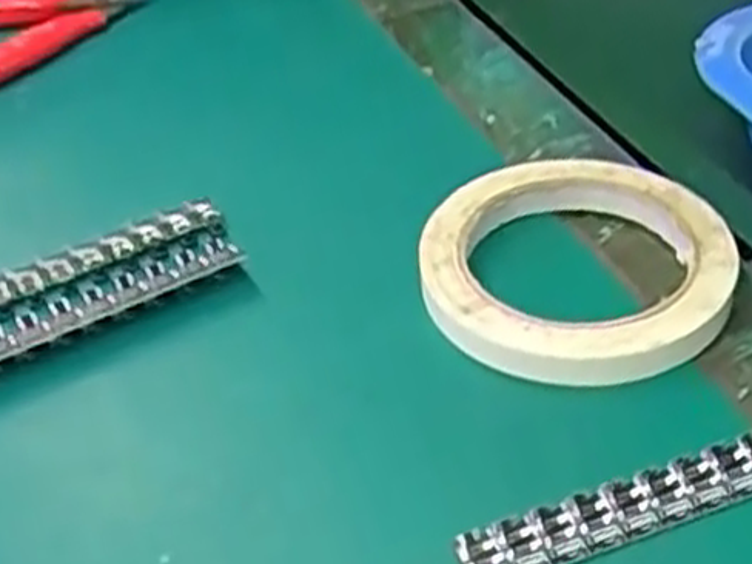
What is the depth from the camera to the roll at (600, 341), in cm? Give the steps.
Opposite edges: (418, 273), (739, 273)
Actual size across the line of sight ~ 10.8 cm
Apparent size = 739 - 418 = 321 px
Focal length ~ 1160 px
Depth = focal length * actual size / apparent size = 1160 * 10.8 / 321 = 39.0 cm
